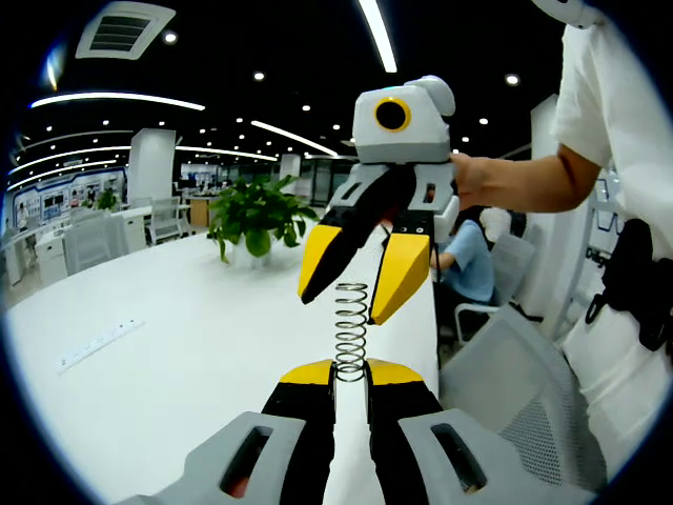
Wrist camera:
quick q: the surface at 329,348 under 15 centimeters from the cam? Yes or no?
no
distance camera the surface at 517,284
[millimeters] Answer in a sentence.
The z-distance from the camera to the surface at 517,284 is 886 millimeters.
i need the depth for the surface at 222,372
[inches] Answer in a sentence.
The surface at 222,372 has a depth from the camera of 10.9 inches.
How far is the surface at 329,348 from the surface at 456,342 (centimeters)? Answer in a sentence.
The distance of the surface at 329,348 from the surface at 456,342 is about 96.6 centimeters.
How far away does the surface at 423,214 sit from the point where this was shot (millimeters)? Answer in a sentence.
The camera is separated from the surface at 423,214 by 120 millimeters.
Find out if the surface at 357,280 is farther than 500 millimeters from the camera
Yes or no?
yes
